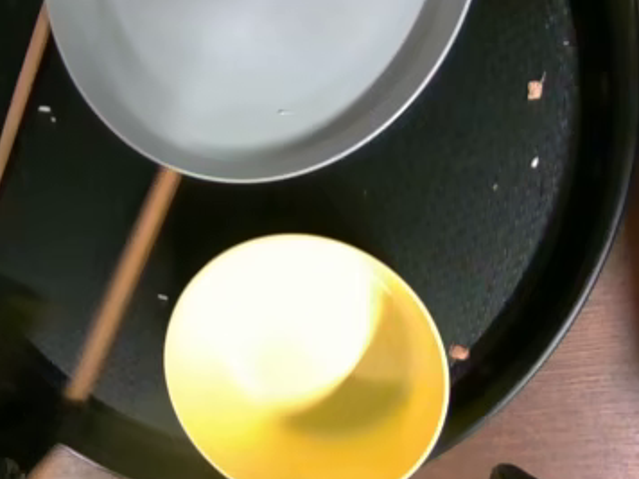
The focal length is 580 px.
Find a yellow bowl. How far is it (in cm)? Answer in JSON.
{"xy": [304, 357], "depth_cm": 28.5}
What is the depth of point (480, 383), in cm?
25.6
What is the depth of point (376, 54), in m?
0.246
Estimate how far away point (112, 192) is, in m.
0.304
